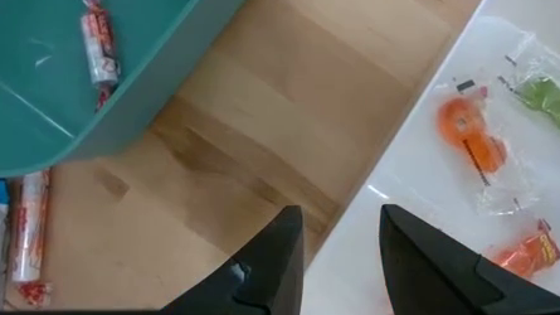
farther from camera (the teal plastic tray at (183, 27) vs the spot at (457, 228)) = spot at (457, 228)
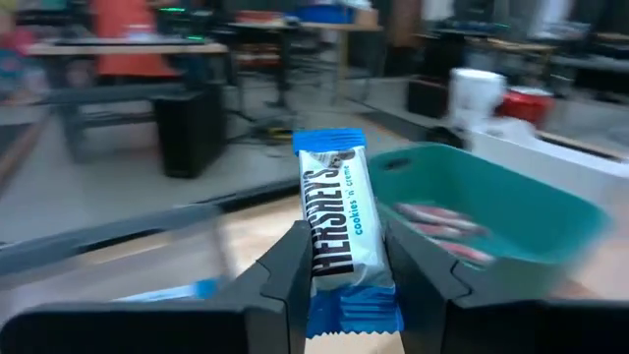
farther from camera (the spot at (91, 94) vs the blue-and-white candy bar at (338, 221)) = spot at (91, 94)
